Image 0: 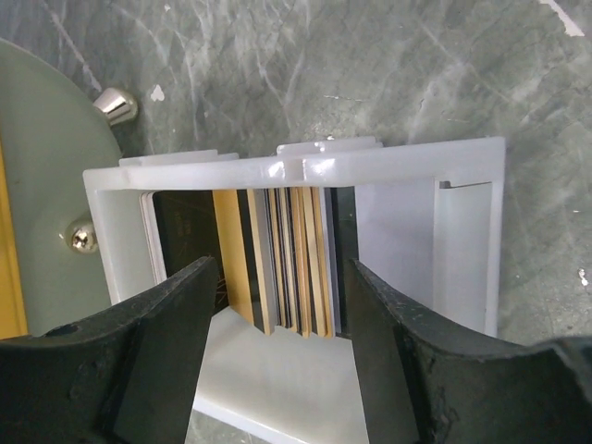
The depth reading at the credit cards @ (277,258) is nineteen centimetres.
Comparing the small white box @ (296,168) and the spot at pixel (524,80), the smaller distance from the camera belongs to the small white box @ (296,168).
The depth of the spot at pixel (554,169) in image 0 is fourteen centimetres.
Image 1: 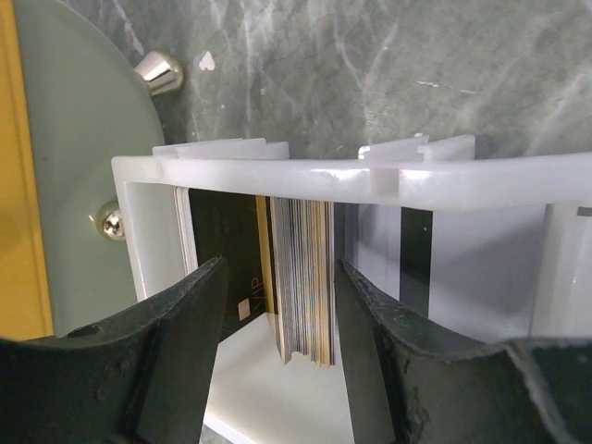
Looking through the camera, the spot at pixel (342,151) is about eighteen centimetres away.
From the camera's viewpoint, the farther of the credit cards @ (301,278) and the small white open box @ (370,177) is the credit cards.
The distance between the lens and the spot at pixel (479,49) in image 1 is thirteen centimetres.
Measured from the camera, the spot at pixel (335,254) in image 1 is fifteen centimetres away.
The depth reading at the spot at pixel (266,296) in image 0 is twenty centimetres.
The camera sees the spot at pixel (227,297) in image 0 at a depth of twenty-three centimetres.
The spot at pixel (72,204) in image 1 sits eighteen centimetres from the camera.
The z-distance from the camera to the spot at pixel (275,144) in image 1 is eighteen centimetres.
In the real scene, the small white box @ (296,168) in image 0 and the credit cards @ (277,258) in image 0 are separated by nine centimetres, point to point.
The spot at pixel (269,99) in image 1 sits nineteen centimetres from the camera.
